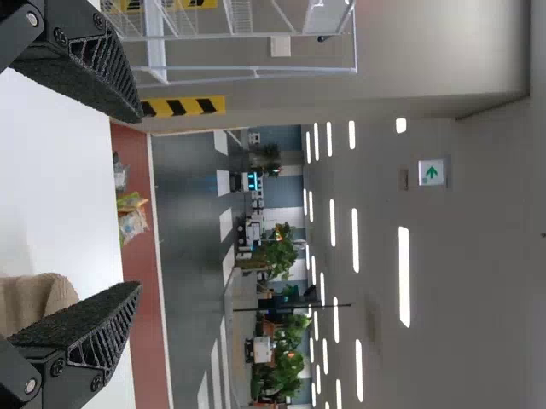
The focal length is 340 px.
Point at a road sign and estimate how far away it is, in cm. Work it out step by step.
Position in the image: (431, 169)
Opposite edges: (431, 160), (432, 185)
Size in the image = sqrt((432 - 431)^2 + (185 - 160)^2) = 25 px
Real size ≈ 22.4 cm
Distance = focal length * real size / size in the image = 340 * 22.4 / 25 = 304.6 cm
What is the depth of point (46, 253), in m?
0.377
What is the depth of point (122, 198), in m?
1.974
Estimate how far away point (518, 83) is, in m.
2.043
